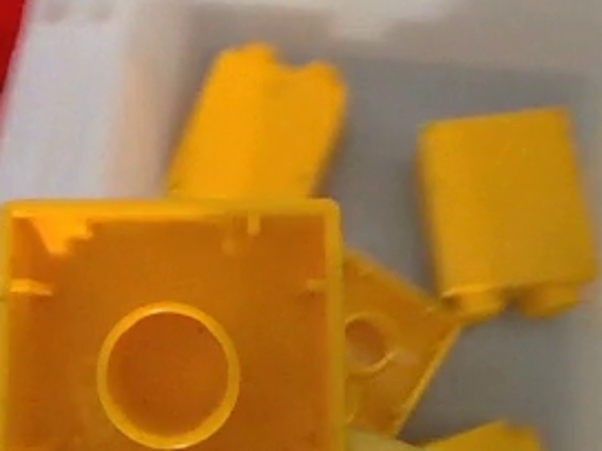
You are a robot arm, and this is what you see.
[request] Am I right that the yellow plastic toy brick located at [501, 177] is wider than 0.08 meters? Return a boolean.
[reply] False
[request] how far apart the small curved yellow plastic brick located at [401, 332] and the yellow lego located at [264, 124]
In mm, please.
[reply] Around 56 millimeters.
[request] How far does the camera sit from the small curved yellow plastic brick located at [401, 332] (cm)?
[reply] Around 19.0 centimeters.
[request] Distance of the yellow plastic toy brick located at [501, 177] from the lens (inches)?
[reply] Around 7.4 inches.
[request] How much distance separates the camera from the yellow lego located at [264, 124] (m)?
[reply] Around 0.202 meters.
